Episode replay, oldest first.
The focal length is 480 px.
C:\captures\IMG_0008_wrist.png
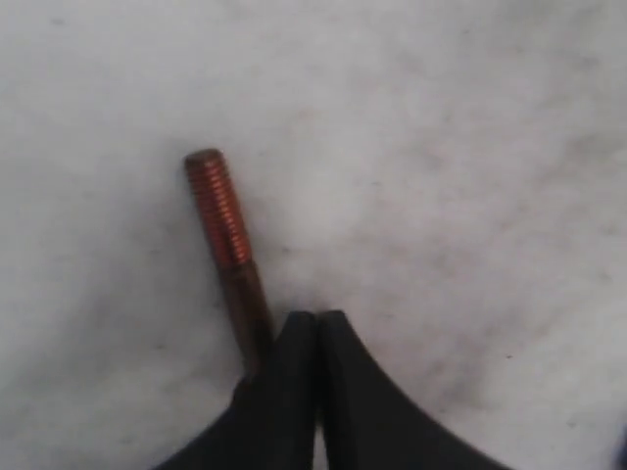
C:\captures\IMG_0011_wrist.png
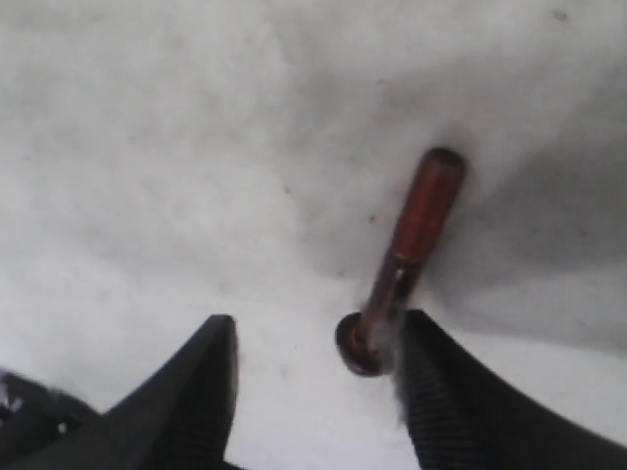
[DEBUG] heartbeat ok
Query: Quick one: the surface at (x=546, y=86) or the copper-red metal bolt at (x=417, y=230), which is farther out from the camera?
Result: The copper-red metal bolt at (x=417, y=230).
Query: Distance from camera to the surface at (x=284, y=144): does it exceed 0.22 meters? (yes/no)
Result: No.
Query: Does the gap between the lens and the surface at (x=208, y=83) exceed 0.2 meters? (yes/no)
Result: No.
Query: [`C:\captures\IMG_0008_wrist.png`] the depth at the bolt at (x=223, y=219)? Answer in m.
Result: 0.107 meters.
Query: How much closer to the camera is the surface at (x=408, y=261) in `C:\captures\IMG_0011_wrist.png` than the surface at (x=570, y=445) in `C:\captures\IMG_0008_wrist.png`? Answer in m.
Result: 0.065 meters.
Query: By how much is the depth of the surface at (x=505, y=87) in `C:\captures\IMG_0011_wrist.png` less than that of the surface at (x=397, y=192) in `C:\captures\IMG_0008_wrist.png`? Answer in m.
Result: 0.035 meters.
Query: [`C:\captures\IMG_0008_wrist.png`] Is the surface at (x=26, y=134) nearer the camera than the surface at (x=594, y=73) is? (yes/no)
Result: Yes.
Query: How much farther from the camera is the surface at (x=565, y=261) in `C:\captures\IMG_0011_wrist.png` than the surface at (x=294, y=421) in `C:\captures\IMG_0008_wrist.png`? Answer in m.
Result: 0.032 meters.
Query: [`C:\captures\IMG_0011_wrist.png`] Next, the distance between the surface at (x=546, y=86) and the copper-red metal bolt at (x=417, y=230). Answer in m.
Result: 0.038 meters.
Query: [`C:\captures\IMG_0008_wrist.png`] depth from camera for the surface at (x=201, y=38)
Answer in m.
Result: 0.102 meters.
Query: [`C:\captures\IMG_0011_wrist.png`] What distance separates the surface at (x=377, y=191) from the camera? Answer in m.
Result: 0.115 meters.
